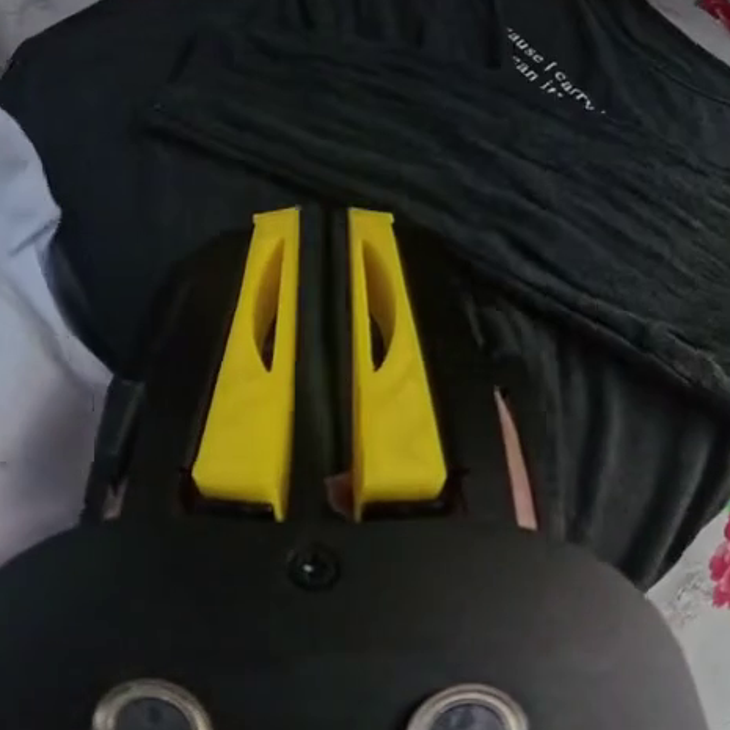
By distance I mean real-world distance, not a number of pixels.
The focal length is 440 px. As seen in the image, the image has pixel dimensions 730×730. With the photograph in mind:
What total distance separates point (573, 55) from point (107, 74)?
341mm

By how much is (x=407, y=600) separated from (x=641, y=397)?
23.0 centimetres

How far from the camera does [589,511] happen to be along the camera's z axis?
22.3 cm

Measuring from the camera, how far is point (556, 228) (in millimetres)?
233

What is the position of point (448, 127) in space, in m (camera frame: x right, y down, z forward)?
(0.054, -0.136, 0.234)

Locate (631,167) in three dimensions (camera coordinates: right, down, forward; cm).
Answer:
(17.7, -11.1, 23.9)

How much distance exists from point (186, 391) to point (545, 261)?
8.41 inches

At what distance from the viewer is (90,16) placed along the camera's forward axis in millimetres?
224

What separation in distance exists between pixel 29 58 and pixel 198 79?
0.534ft

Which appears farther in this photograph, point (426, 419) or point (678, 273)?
point (678, 273)

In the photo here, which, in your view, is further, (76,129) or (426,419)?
(76,129)

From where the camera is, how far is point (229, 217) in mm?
224

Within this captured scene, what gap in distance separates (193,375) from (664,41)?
41.0 centimetres

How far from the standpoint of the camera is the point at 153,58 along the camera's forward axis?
22.6cm

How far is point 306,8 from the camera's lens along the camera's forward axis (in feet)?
0.771

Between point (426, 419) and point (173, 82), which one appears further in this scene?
point (173, 82)

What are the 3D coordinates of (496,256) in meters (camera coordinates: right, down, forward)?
(0.072, -0.055, 0.229)

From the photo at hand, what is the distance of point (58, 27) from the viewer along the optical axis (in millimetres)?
220

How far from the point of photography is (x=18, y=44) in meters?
0.233

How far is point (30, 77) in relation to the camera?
0.716ft

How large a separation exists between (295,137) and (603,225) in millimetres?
191
